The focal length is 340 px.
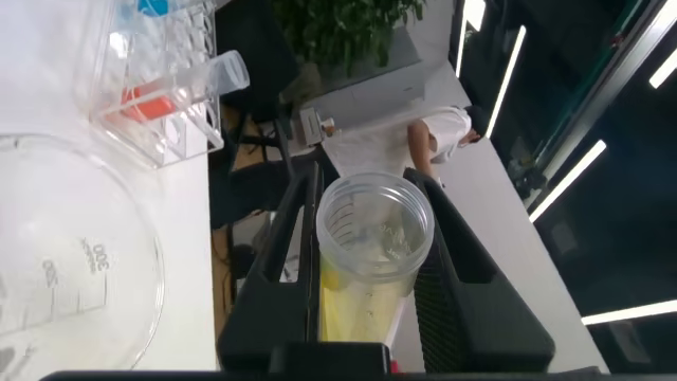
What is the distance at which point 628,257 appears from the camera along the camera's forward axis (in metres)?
3.345

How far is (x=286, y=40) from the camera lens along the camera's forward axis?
1.045m

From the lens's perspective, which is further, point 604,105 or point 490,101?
point 490,101

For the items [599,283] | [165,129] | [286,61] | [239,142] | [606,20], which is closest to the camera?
[165,129]

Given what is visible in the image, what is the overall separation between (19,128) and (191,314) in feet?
0.659

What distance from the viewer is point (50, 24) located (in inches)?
10.29

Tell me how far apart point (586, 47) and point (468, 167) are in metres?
1.616

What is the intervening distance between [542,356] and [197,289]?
1.100 feet

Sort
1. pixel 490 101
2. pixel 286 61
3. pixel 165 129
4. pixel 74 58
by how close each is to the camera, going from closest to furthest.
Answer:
pixel 74 58
pixel 165 129
pixel 286 61
pixel 490 101

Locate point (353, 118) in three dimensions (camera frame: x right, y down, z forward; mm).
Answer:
(190, -810, 3659)

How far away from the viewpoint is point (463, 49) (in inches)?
169.81

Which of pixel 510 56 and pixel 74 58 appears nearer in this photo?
pixel 74 58

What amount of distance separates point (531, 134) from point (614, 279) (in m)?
1.783

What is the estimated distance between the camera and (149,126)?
0.340m

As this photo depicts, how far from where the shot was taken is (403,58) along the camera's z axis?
3207mm

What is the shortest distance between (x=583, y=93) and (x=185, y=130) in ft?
12.969

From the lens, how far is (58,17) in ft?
0.892

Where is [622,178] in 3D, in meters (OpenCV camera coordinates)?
(2.773, -0.153, 3.287)

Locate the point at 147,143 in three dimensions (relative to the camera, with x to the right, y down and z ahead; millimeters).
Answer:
(-181, -49, 329)

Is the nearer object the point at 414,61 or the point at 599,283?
the point at 414,61

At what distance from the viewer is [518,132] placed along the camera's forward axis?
4266 millimetres

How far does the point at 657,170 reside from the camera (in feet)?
9.808

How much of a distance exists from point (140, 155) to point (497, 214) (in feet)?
10.560
